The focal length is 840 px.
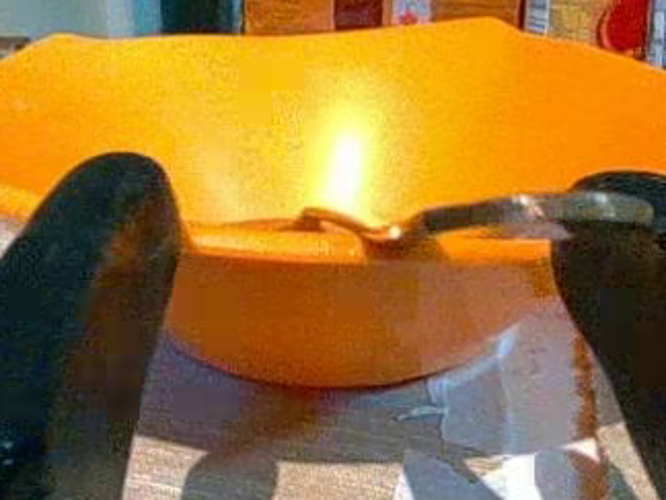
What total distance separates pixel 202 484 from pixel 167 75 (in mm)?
143

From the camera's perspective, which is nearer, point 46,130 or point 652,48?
point 46,130

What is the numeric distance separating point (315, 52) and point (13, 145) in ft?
0.363

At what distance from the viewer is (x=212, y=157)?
0.803 ft

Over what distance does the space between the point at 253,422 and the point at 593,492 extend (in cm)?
6.2

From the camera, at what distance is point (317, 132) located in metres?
0.256

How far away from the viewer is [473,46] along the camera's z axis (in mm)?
262

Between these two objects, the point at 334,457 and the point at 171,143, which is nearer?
the point at 334,457

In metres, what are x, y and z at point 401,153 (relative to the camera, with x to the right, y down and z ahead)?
(0.020, -0.029, 0.251)

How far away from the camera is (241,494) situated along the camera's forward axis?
0.145 m

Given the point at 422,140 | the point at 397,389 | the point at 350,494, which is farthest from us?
the point at 422,140

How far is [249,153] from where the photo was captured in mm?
250

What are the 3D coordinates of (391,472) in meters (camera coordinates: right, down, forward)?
(0.010, 0.038, 0.150)

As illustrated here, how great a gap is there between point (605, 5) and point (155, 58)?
0.652 feet

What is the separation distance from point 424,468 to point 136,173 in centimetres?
8.0

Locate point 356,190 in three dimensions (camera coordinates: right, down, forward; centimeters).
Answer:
(0.7, -1.8, 24.8)

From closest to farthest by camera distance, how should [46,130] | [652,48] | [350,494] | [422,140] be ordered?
[350,494], [46,130], [422,140], [652,48]

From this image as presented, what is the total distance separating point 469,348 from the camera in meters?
0.168

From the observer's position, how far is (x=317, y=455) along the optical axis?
0.507 feet

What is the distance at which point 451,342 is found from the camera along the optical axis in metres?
0.160

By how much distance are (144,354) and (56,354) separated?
0.028 m

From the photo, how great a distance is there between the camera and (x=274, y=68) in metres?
0.265

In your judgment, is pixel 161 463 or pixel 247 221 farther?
pixel 247 221
